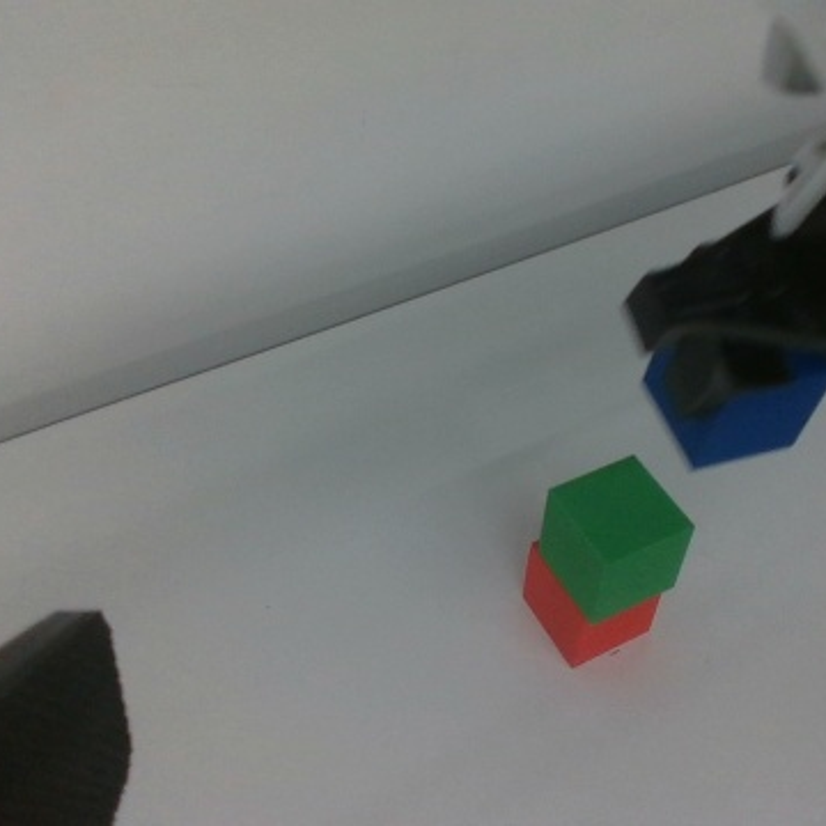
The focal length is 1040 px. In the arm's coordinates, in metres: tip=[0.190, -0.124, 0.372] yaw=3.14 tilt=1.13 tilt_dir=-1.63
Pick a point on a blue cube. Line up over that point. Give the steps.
Blue cube: pixel (737, 407)
Spot straight below the gripper: below the picture
Offset right in the picture ~ 0.101 m
Offset up in the picture ~ 0.186 m
Picture right, in the arm's axes = (cos(yaw), sin(yaw)) = (cos(3.14), sin(3.14)) = (-1.000, 0.002)
Picture up, in the arm's axes = (-sin(yaw), cos(yaw)) = (-0.002, -1.000)
Move = offset right * picture right + offset up * picture up = 0.101 * (-1.000, 0.002) + 0.186 * (-0.002, -1.000) = (-0.101, -0.186) m
Goal = tip + move = (0.190, -0.124) + (-0.101, -0.186) = (0.089, -0.310) m
Distance to move = sqrt((-0.101)**2 + (-0.186)**2) = 0.212 m
Lined up already (within 0.02 m)? 0.212 >= 0.02, so no
